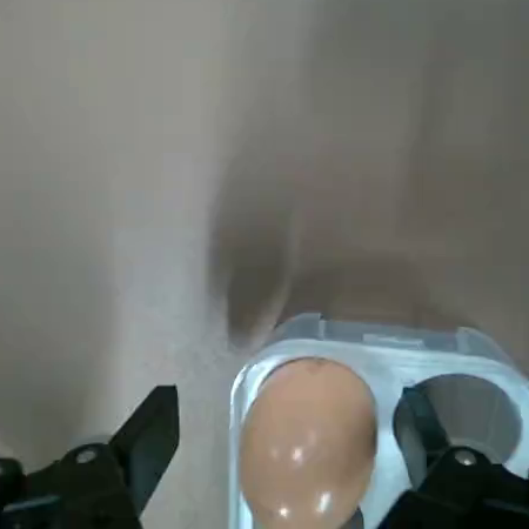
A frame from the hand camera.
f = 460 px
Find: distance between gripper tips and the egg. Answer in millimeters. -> 33 millimetres
